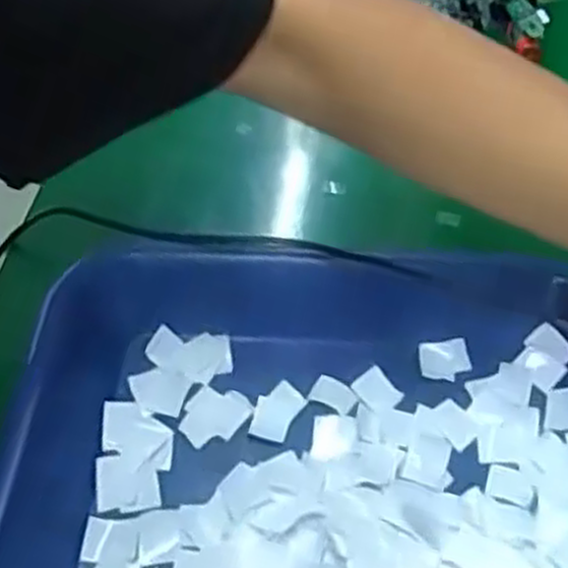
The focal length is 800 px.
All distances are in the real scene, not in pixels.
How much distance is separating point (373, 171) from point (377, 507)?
0.592 feet

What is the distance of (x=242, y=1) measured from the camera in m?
0.272

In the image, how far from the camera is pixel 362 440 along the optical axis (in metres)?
0.347

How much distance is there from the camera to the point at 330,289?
0.375 m

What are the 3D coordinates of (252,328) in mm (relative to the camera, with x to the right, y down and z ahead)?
(-13, 19, 376)

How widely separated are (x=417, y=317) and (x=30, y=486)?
176 mm

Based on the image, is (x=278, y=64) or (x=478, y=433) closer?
(x=278, y=64)

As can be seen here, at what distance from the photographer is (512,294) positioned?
37.0cm

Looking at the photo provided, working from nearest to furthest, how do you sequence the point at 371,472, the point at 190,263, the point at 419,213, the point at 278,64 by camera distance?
the point at 278,64, the point at 371,472, the point at 190,263, the point at 419,213

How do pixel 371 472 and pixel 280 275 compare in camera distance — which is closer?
pixel 371 472

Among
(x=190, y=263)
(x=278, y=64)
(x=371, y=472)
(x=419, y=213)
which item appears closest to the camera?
(x=278, y=64)

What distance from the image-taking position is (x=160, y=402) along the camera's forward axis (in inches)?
14.24

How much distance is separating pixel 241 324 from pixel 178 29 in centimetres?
15.2

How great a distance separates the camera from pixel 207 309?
0.373 metres

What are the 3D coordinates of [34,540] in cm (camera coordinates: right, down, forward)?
(-9.7, 9.8, 34.8)

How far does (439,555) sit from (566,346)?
0.112m

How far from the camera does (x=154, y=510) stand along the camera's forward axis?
33.1 cm

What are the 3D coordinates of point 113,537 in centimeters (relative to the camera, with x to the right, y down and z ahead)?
(-6.2, 9.1, 32.5)

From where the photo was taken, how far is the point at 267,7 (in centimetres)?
27.6

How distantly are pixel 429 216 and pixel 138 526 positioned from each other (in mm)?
209

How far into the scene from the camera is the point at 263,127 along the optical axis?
474 mm

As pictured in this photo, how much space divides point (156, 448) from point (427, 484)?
110 mm
